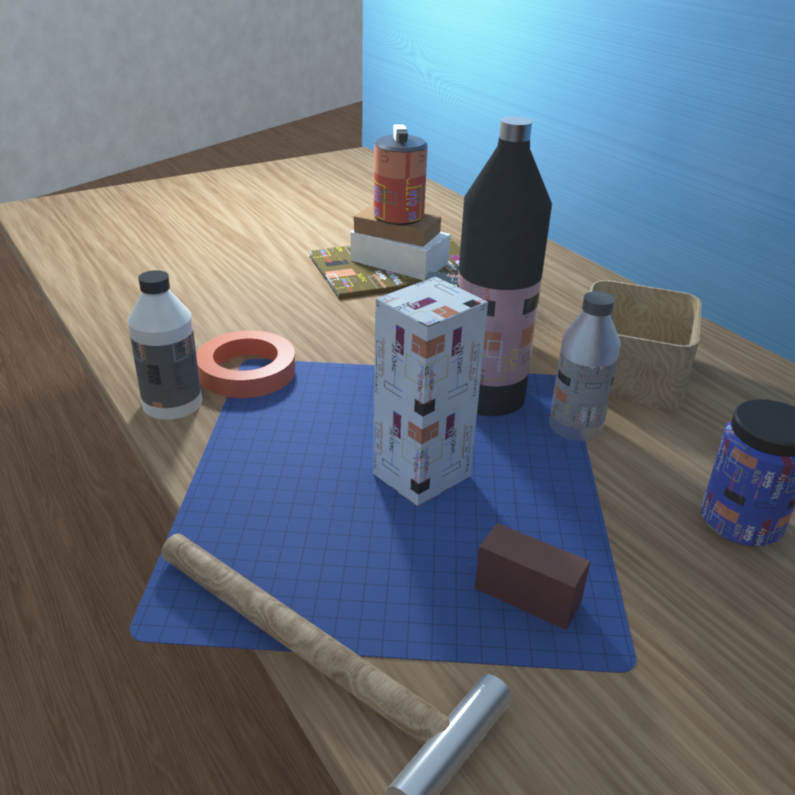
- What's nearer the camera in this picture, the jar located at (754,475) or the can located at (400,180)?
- the jar
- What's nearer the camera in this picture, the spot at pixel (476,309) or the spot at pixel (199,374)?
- the spot at pixel (476,309)
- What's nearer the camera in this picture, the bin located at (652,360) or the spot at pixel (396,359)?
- the spot at pixel (396,359)
